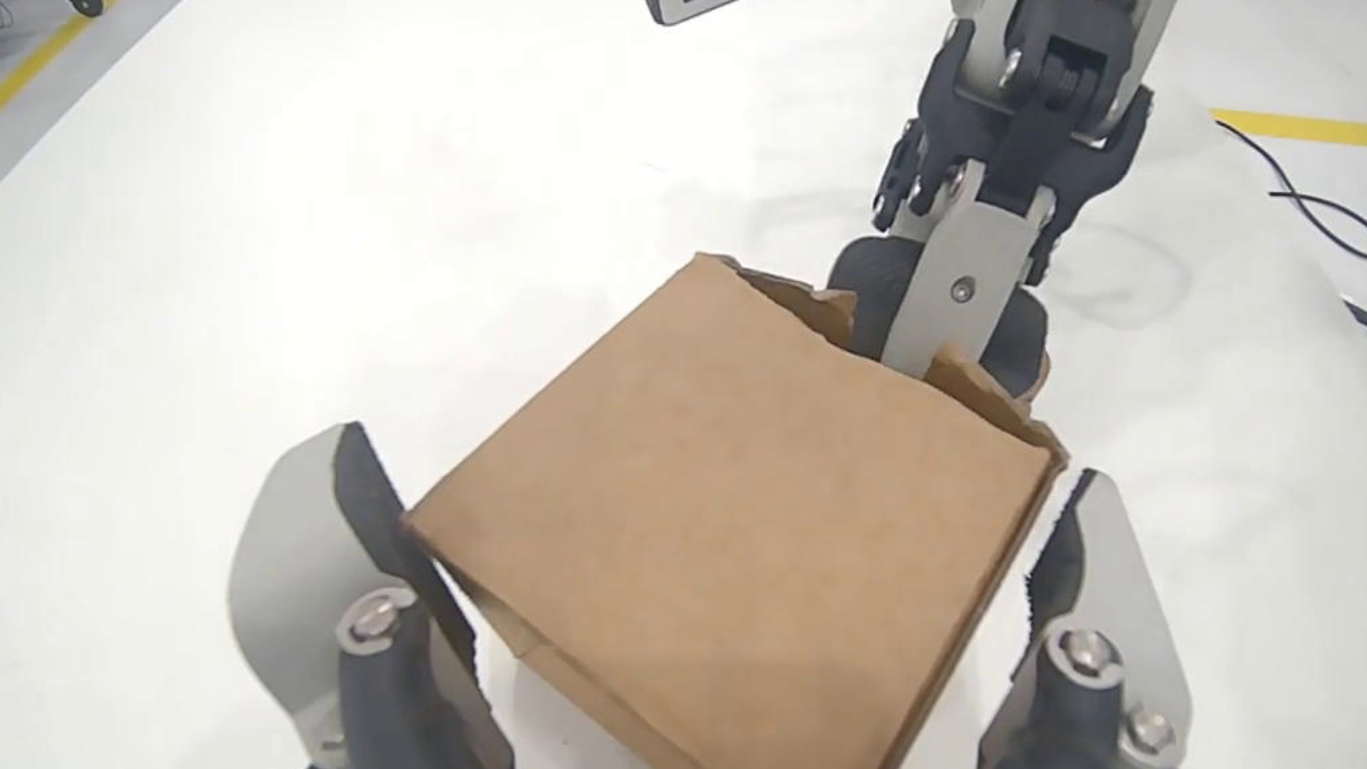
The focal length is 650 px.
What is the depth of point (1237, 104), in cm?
148.4
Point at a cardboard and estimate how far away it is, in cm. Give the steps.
Location: (743, 538)
Opposite edges: (570, 366), (946, 674)
Span in pixels = √((946 − 570)² + (674 − 366)²) = 486 px
Actual span ≈ 8.3 cm
Depth = focal length × actual span ÷ span in pixels = 650 × 8.3 ÷ 486 = 11.1 cm
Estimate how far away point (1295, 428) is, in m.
0.224
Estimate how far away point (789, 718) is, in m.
0.089
